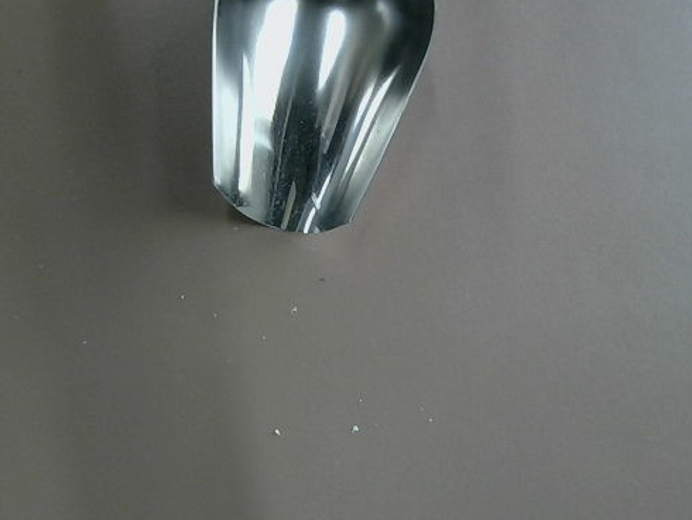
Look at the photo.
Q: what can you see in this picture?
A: a shiny scoop and some tiny pale crumbs on a plain grey-brown surface.
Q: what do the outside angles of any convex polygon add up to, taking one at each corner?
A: they always add up to 360 degrees.
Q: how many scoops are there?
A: just one
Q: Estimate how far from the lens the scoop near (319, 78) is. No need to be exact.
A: 0.30 meters
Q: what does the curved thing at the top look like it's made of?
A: shiny metal
